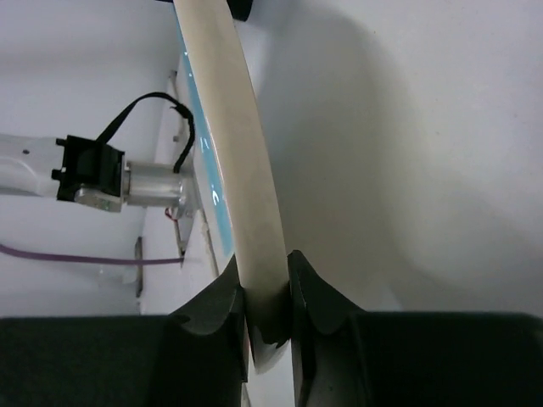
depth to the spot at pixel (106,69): 70.2 centimeters
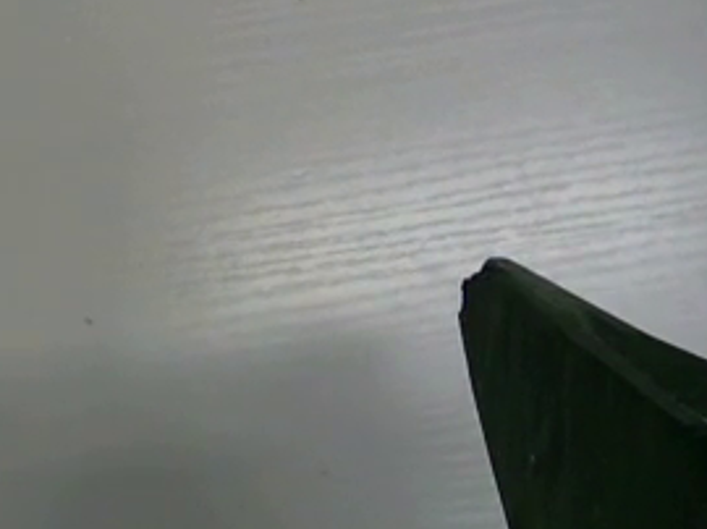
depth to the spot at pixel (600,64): 30.2 centimeters
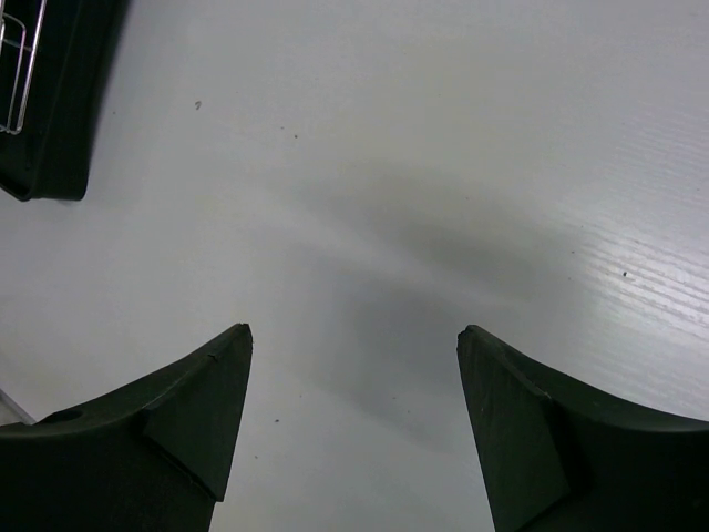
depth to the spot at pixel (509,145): 23.5 centimeters
